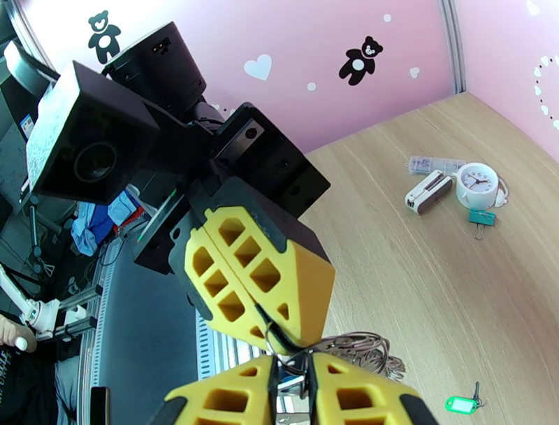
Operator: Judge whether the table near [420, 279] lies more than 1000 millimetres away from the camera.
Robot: No.
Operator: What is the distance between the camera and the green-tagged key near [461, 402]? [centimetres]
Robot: Roughly 27.5 centimetres from the viewpoint.
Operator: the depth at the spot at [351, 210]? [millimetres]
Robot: The camera is 574 millimetres from the spot at [351, 210].
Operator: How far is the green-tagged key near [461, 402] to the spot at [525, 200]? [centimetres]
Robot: It's about 38.7 centimetres.
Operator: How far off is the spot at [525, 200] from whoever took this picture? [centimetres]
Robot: Looks like 41.9 centimetres.
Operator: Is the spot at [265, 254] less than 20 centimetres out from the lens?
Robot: Yes.
